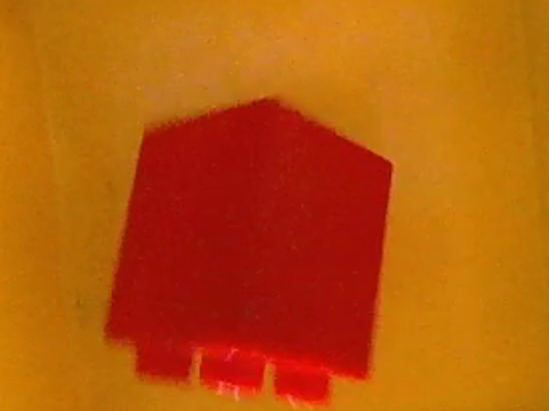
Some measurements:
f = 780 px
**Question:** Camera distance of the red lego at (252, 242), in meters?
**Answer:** 0.116 m

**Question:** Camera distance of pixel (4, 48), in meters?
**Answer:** 0.141 m

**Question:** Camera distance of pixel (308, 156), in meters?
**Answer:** 0.124 m

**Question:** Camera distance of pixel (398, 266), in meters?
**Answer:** 0.160 m

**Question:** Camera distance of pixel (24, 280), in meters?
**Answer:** 0.141 m

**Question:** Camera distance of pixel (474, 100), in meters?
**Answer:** 0.156 m

